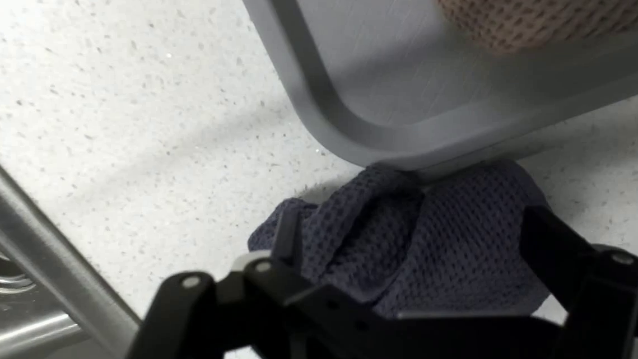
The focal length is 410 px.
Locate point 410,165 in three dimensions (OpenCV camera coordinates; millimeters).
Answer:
(49, -7, 215)

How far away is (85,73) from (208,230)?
4.36 inches

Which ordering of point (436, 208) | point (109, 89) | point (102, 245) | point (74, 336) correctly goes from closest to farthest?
point (436, 208) < point (109, 89) < point (102, 245) < point (74, 336)

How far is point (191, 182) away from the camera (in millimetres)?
246

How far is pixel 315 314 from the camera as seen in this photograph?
0.286ft

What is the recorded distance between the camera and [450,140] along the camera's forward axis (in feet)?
0.689

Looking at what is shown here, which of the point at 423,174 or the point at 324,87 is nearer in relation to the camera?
the point at 324,87

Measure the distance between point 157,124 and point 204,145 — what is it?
0.088 feet

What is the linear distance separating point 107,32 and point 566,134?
24.8 centimetres

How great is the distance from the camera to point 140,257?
275mm

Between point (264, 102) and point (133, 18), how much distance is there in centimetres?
7.4

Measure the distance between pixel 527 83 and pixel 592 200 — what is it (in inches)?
3.63

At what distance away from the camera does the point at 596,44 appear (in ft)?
0.641

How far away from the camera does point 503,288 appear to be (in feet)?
0.674

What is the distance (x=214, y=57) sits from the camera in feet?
0.691

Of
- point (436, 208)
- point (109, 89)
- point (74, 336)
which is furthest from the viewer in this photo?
point (74, 336)

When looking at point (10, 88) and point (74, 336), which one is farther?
point (74, 336)

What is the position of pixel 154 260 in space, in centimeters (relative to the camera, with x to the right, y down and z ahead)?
(-10.9, 5.4, 27.6)

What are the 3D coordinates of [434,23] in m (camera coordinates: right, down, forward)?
(0.056, -0.075, 0.195)

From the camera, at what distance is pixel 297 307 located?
0.091m

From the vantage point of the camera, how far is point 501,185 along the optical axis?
200 millimetres

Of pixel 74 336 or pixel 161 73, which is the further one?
pixel 74 336

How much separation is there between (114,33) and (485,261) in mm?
214
